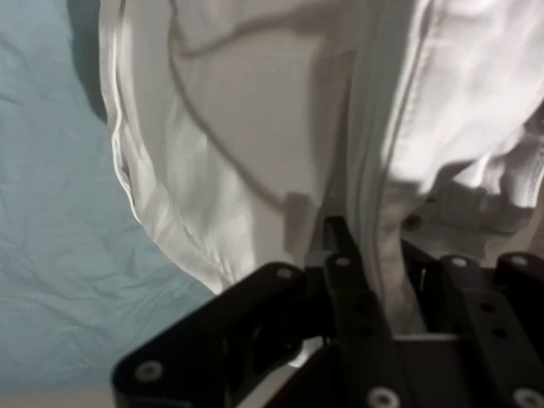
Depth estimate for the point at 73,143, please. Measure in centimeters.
53.4
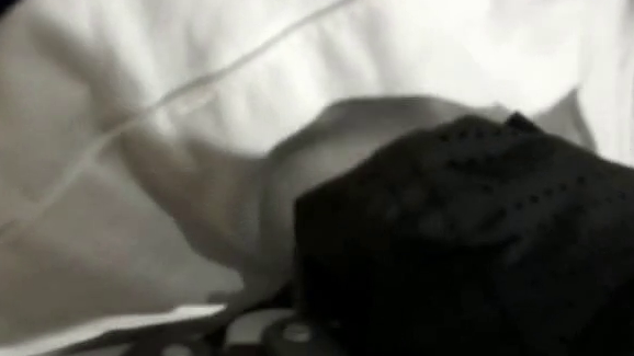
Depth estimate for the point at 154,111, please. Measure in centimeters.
16.1
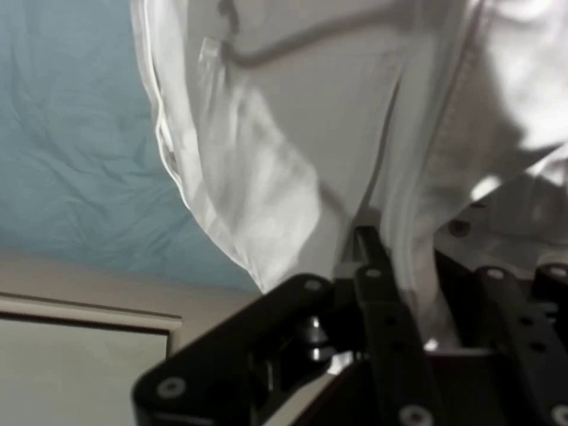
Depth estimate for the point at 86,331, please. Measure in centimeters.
108.7
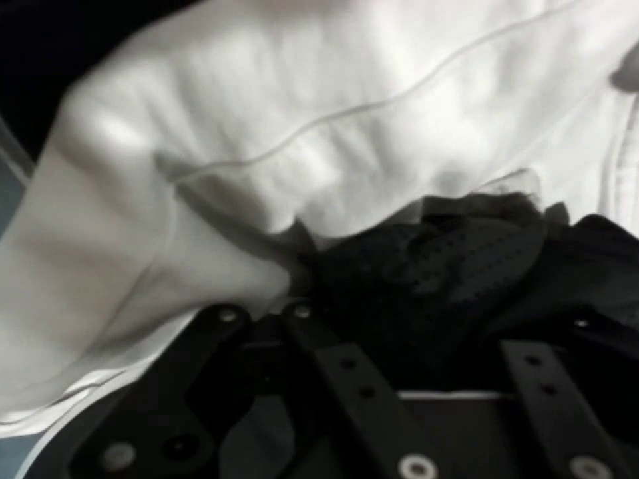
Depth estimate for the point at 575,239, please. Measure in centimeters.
13.5
